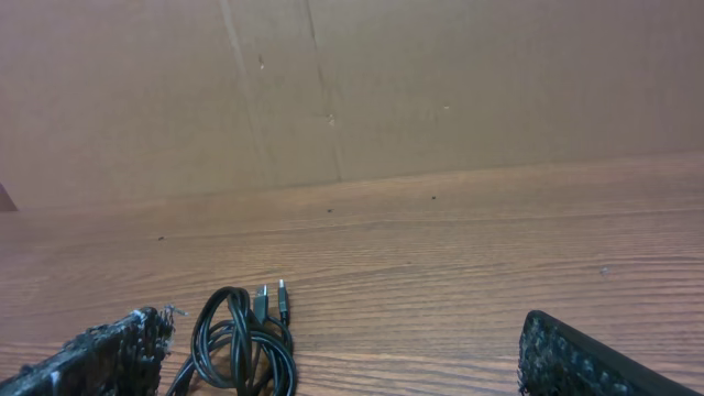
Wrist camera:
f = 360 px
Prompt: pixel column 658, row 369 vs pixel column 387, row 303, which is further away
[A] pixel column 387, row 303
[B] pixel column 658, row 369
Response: [A]

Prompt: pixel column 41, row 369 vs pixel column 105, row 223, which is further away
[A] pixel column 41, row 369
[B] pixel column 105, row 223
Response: [B]

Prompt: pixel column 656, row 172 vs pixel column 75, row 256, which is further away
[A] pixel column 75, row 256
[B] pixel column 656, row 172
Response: [A]

